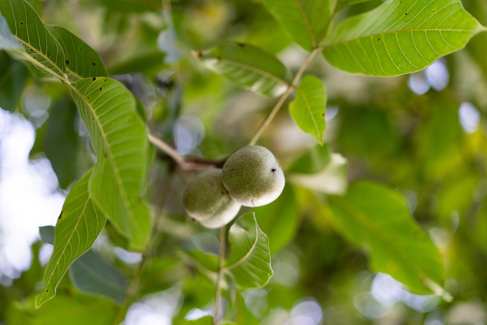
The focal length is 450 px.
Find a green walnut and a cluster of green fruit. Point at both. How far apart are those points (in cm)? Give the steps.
Green walnut: at (253, 176), depth ≈ 30.9 cm
Cluster of green fruit: at (234, 186), depth ≈ 31.8 cm
Offset in the image plane ≈ 1.5 cm
Depth offset = 31.8 - 30.9 = 0.9 cm
Total distance = √(offset in the image plane² + depth offset²) = √(1.5² + 0.9²) = 1.7 cm
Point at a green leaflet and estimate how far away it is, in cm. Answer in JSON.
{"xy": [116, 154], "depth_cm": 25.8}
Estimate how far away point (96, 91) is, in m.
0.269
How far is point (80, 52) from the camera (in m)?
0.314
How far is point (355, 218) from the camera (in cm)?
47.4
